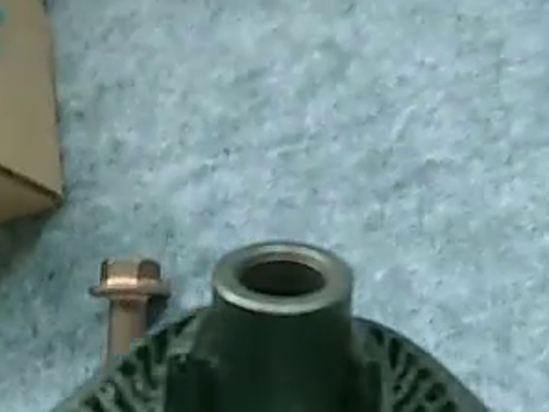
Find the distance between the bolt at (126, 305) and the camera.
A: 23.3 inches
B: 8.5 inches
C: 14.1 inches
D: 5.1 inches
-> B
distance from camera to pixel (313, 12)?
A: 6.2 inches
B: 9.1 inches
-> B
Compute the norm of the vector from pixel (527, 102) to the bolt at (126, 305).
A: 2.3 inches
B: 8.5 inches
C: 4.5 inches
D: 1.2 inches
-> C
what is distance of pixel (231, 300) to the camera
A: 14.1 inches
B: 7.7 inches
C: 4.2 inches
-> C
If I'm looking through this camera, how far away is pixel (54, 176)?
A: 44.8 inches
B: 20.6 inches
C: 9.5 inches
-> C
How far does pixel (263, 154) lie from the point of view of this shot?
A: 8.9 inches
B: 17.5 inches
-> A
